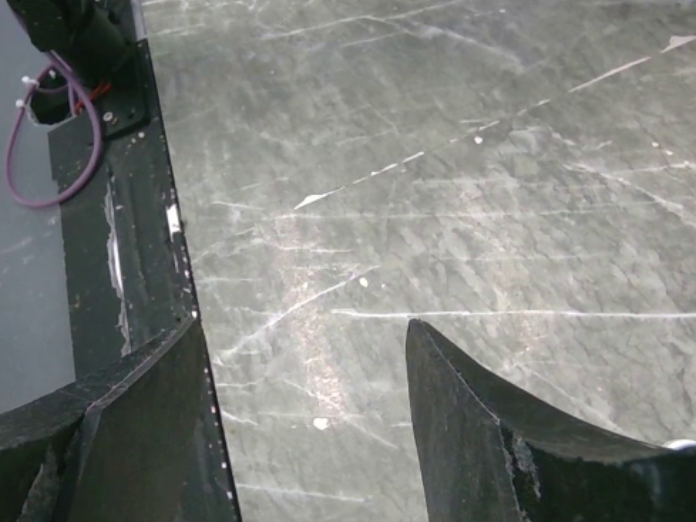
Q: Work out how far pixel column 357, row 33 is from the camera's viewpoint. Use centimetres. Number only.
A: 51.2
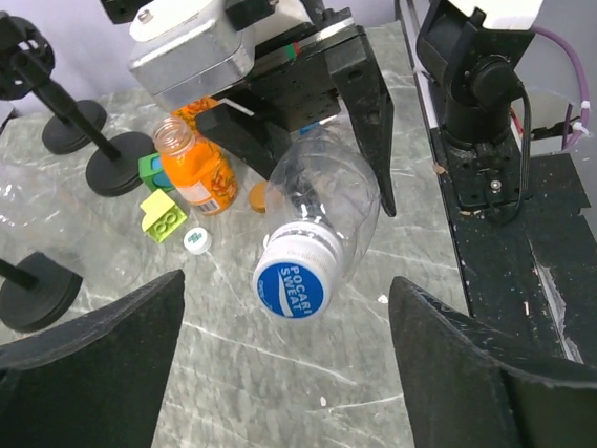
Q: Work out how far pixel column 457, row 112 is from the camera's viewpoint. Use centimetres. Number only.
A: 40.4
